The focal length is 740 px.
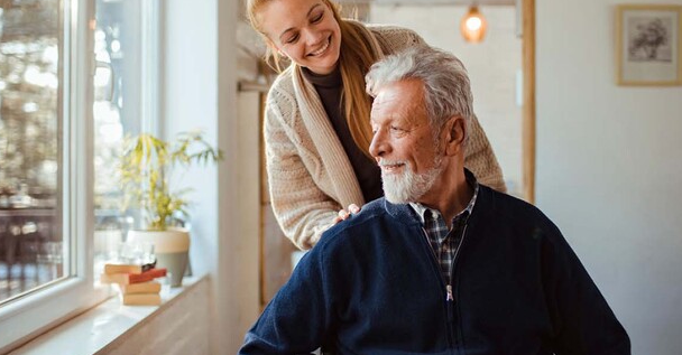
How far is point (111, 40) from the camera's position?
2.91 metres

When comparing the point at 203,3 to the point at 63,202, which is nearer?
the point at 63,202

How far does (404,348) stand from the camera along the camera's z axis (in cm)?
156

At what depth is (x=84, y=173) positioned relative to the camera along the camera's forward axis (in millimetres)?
2426

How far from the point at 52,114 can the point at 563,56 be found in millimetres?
2225

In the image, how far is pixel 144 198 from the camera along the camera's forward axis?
3.02 meters

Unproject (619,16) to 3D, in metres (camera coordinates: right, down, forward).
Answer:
(1.27, -0.74, 3.34)

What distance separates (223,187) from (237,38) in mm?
796

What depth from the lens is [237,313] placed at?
3.76 m

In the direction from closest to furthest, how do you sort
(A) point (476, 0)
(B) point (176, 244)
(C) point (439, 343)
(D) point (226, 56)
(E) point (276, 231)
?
(C) point (439, 343), (B) point (176, 244), (D) point (226, 56), (E) point (276, 231), (A) point (476, 0)

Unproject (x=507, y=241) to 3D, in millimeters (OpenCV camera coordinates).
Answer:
(366, 141, 1615)

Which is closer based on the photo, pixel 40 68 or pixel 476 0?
pixel 40 68

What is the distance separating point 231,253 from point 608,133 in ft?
6.15

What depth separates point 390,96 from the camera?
160 cm

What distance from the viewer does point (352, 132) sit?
188 cm

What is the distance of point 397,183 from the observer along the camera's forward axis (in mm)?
1593

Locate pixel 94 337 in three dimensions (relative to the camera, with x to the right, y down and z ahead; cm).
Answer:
(-68, 44, 205)

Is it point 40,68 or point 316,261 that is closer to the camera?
point 316,261

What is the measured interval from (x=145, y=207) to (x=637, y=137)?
2204 mm

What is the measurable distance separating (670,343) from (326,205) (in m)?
2.20

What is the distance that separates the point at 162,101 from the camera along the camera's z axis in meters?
3.37

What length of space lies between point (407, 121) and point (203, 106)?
6.34 feet

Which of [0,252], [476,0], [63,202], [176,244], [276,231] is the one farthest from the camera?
[476,0]
